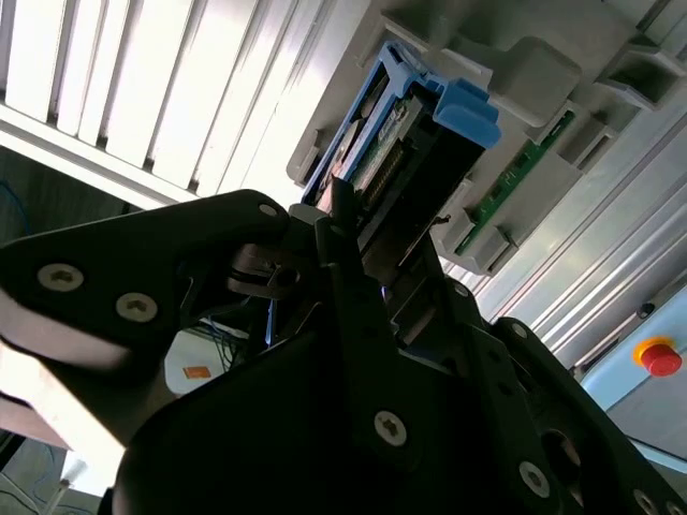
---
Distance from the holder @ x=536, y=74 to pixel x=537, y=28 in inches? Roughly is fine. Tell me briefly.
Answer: My estimate is 6 inches.
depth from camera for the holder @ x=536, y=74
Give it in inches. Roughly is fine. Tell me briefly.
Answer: Maybe 7 inches.
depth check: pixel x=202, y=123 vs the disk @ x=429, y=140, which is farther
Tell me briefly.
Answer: Pixel x=202, y=123 is farther.
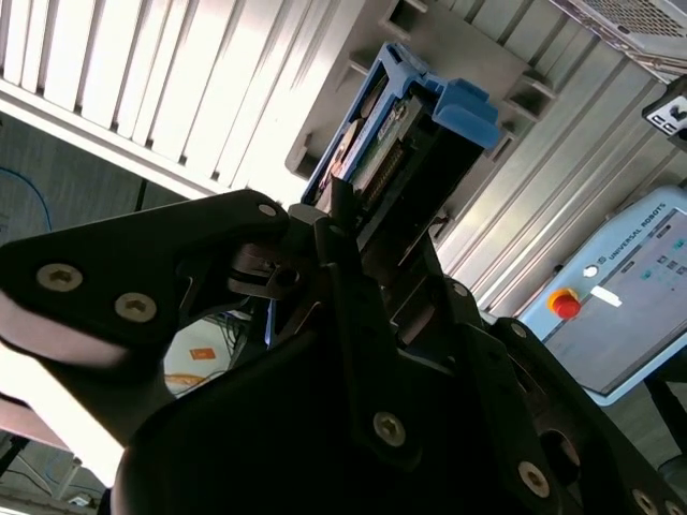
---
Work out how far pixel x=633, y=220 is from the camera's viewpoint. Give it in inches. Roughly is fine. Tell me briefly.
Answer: Pixel x=633, y=220 sits about 18 inches away.
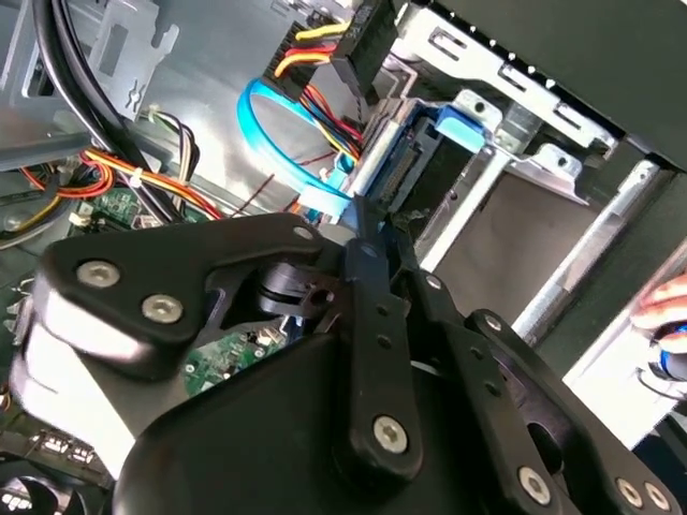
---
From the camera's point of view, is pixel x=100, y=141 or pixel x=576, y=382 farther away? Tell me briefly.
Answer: Pixel x=576, y=382 is the farther one.
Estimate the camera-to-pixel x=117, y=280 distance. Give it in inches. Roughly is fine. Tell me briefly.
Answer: Pixel x=117, y=280 sits about 3 inches away.
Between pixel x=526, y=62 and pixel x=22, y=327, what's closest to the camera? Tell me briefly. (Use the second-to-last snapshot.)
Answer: That's pixel x=22, y=327.
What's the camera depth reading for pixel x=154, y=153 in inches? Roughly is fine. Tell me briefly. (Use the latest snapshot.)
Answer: Estimated at 12 inches.
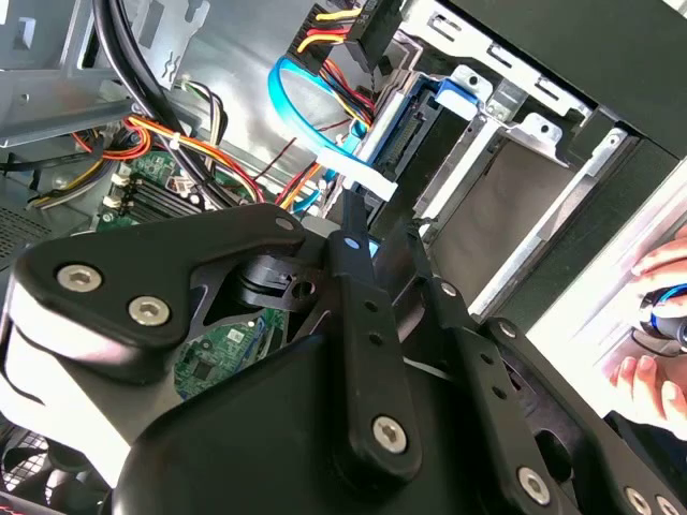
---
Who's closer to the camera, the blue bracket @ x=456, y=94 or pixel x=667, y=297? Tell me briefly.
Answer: The nearer one is the blue bracket @ x=456, y=94.
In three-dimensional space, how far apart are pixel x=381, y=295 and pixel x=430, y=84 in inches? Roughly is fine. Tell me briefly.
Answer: It's about 5 inches.
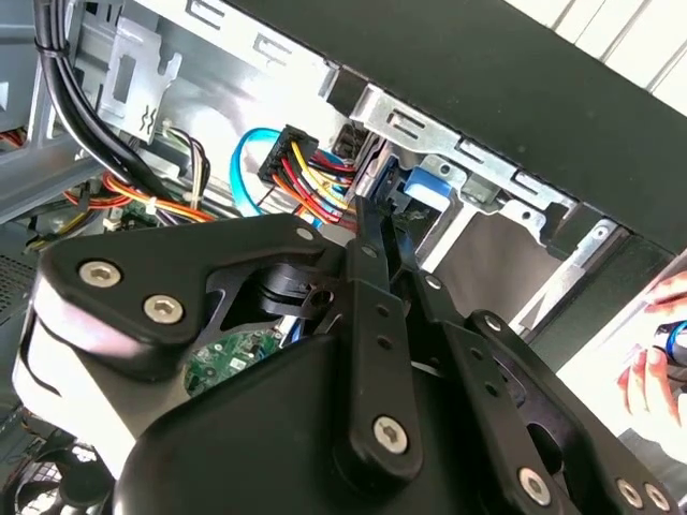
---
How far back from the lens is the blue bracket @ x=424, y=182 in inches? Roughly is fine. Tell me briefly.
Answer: 6 inches, roughly.
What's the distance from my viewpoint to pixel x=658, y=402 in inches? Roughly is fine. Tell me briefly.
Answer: Estimated at 14 inches.
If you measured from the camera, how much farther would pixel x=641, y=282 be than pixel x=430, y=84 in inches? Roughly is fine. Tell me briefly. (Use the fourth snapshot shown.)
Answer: Around 7 inches deeper.
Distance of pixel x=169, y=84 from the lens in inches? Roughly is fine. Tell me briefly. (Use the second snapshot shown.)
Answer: 17 inches from the camera.
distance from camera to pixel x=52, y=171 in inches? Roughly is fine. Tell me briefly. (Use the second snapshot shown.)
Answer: It's about 54 inches away.
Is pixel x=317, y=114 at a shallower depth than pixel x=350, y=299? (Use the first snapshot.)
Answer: No
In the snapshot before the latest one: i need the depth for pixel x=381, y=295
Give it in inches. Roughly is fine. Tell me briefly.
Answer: Roughly 4 inches from the viewpoint.
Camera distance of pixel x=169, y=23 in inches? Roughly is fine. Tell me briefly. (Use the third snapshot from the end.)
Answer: It's 9 inches away.
